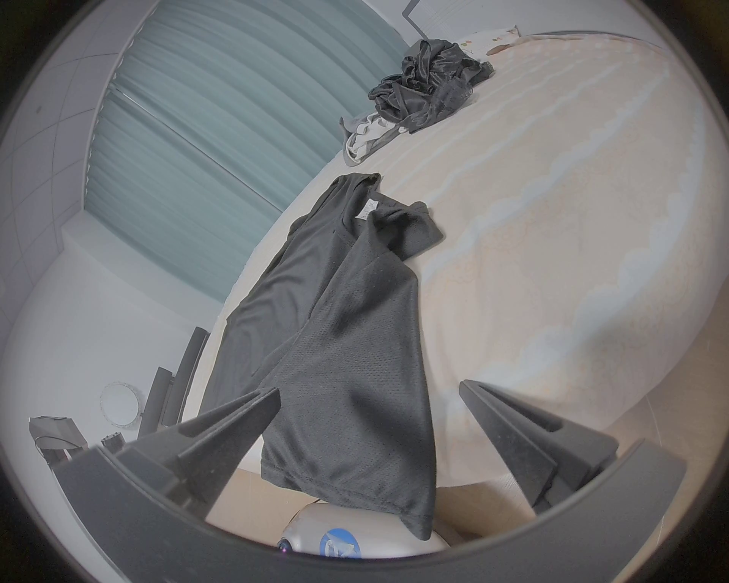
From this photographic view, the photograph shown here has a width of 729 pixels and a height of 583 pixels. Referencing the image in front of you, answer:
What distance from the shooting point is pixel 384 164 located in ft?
0.988

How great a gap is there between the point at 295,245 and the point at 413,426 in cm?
37.4

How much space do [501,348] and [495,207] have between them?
0.091 metres

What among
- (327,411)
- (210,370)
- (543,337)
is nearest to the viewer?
(543,337)

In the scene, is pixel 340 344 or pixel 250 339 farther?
pixel 250 339

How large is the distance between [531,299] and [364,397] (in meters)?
0.099

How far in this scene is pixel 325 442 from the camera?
0.336ft

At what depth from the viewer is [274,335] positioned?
24.4 cm

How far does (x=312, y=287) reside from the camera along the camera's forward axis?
23.0 centimetres

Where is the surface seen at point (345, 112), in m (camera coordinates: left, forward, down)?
(0.137, 1.144, -1.328)

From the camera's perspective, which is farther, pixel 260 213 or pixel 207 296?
pixel 207 296

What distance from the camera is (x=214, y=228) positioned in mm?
1629

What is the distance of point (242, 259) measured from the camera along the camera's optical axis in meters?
1.935

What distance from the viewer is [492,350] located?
2.95 inches

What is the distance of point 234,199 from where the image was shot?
1.476m

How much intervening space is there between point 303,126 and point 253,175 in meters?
0.574

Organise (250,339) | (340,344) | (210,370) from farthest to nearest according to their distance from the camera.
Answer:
(210,370), (250,339), (340,344)

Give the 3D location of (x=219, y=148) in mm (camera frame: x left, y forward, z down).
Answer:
(1174, 1149, -1162)

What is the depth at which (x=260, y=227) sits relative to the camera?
1.717 meters

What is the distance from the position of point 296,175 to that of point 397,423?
5.891 feet

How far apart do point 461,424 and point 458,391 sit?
0.015m

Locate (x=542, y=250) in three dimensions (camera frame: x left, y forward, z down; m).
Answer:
(-0.089, 0.075, -0.020)
